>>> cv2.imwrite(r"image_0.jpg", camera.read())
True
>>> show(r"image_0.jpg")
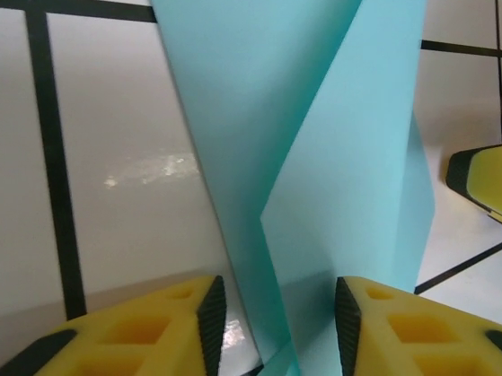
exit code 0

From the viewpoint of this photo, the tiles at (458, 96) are 16.1 cm away.
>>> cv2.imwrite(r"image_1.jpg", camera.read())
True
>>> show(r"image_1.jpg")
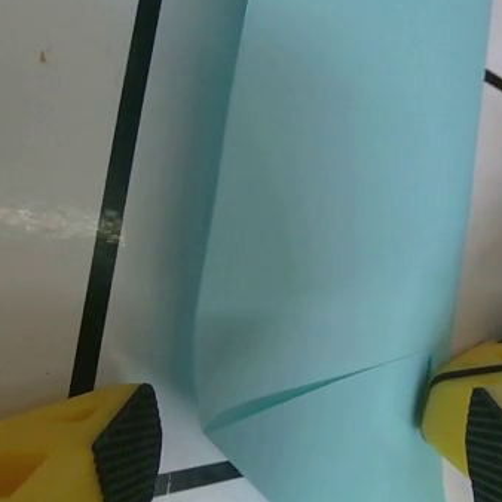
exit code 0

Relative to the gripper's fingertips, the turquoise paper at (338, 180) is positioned 0.5 cm right, 1.9 cm up and 4.7 cm forward.
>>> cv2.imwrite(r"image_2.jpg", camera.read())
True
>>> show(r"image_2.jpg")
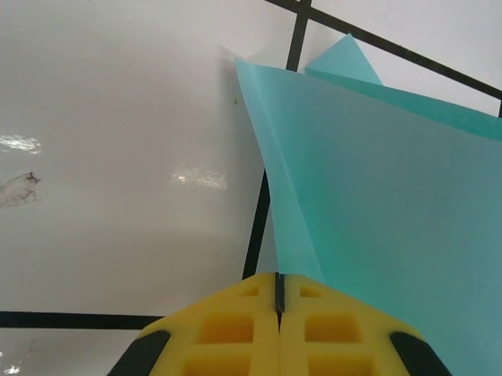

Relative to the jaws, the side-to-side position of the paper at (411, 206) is 4.8 cm right.
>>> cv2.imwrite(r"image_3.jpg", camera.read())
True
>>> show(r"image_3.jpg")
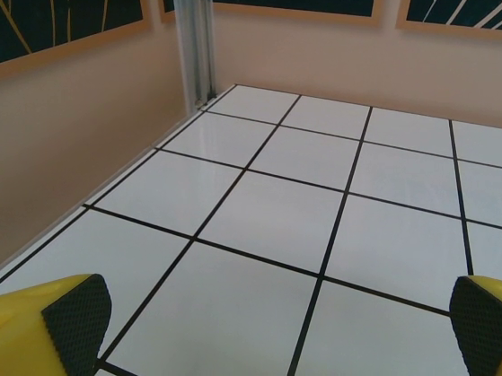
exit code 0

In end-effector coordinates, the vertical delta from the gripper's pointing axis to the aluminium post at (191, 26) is 2.6 cm up.
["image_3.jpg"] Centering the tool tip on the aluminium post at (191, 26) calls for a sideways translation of 11.5 cm left.
